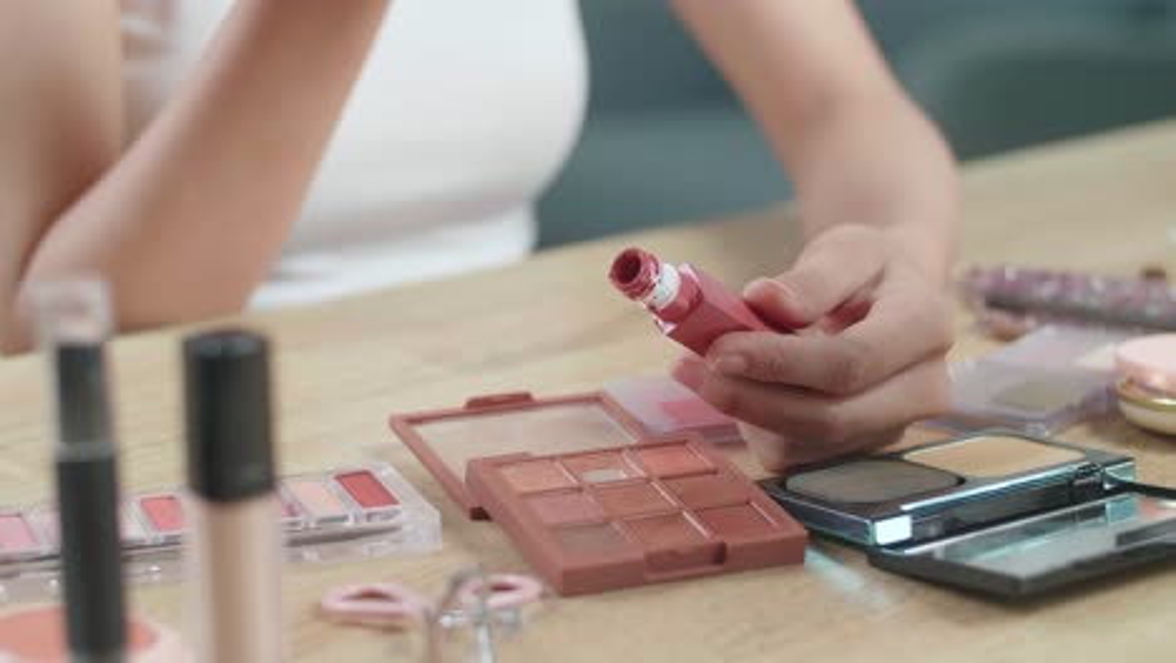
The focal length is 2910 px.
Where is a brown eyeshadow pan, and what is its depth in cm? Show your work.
Location: (870, 480)
Opposite edges: (787, 485), (961, 478)
Span in the image = √((961 - 787)² + (485 - 478)²) = 174 px
Physical span ≈ 5.1 cm
Depth = focal length · physical span / span in the image = 2910 · 5.1 / 174 = 85.3 cm
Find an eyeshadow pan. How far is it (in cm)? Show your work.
Location: (993, 455)
Opposite edges: (905, 455), (1081, 455)
Span in the image = 1081 - 905 = 176 px
Physical span ≈ 5.3 cm
Depth = focal length · physical span / span in the image = 2910 · 5.3 / 176 = 87.6 cm
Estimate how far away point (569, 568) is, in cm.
79.6
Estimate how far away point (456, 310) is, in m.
1.079
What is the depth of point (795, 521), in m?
0.833
